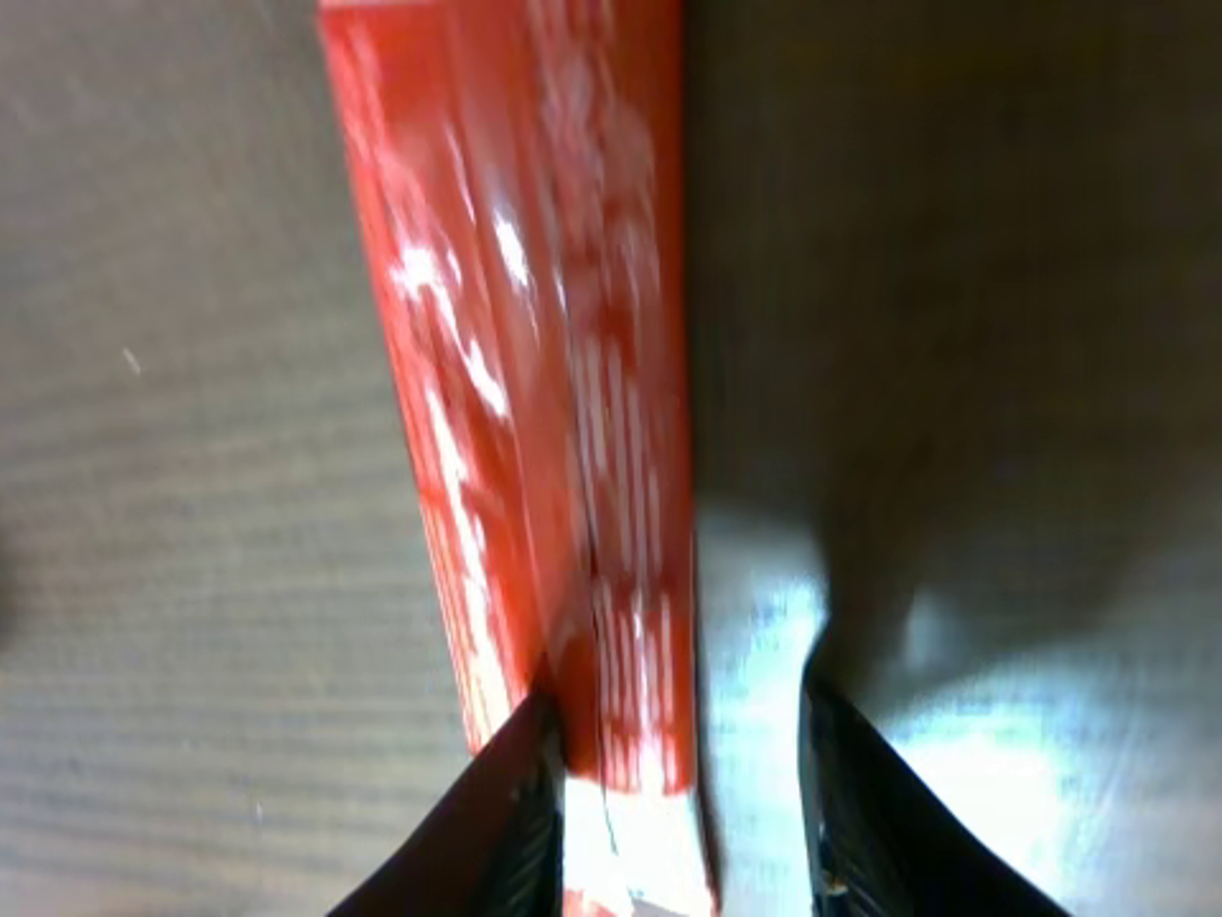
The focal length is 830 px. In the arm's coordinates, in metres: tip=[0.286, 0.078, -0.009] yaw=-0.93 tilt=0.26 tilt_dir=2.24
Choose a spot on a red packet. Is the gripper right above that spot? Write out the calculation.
Red packet: at (507, 98)
Spot straight below the gripper: (665, 744)
Offset right in the picture ≈ -0.014 m
Offset up in the picture ≈ 0.070 m
Picture right, in the arm's axes = (cos(yaw), sin(yaw)) = (cos(-0.93), sin(-0.93)) = (0.598, -0.802)
Picture up, in the arm's axes = (-sin(yaw), cos(yaw)) = (0.802, 0.598)
Move = offset right × picture right + offset up × picture up = -0.014 × (0.598, -0.802) + 0.070 × (0.802, 0.598) = (0.048, 0.053) m
Target = tip + move = (0.286, 0.078) + (0.048, 0.053) = (0.334, 0.131) m
Distance to move = √(0.048² + 0.053²) = 0.072 m
Lined up (within 0.02 m)? 0.072 ≥ 0.02, so no
